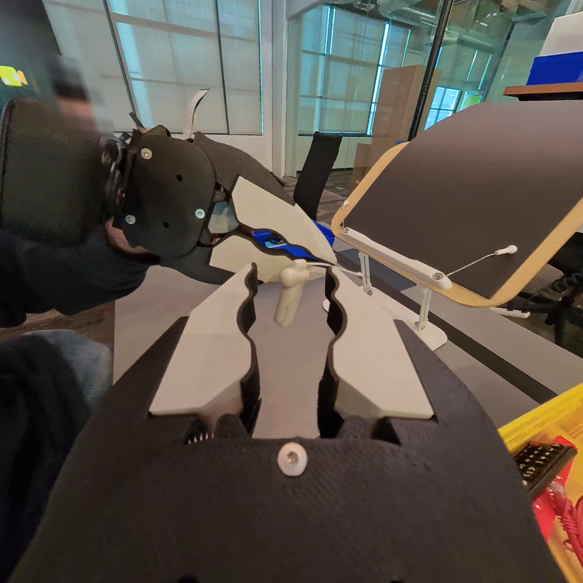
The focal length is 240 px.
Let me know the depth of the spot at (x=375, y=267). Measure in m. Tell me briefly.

0.72 m from the camera.

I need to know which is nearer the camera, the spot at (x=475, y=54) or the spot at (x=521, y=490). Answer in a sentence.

The spot at (x=521, y=490) is the nearer one.

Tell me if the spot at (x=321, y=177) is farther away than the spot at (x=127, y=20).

no

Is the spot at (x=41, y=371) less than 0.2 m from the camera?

no

